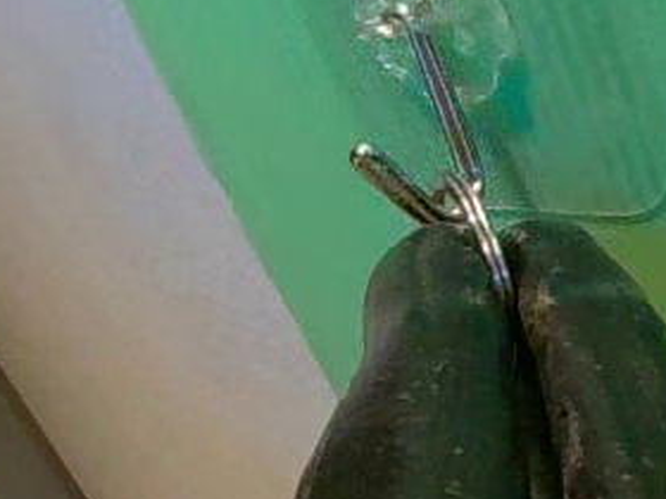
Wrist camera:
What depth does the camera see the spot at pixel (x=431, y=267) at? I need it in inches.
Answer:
3.8 inches
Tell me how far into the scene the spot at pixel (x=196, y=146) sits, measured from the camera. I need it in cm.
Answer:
20.3 centimeters
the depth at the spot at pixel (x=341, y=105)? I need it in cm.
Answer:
14.2 centimeters
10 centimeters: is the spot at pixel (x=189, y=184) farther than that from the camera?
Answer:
yes
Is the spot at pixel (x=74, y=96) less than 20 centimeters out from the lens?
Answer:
no
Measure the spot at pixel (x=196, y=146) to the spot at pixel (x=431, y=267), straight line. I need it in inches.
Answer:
4.6 inches
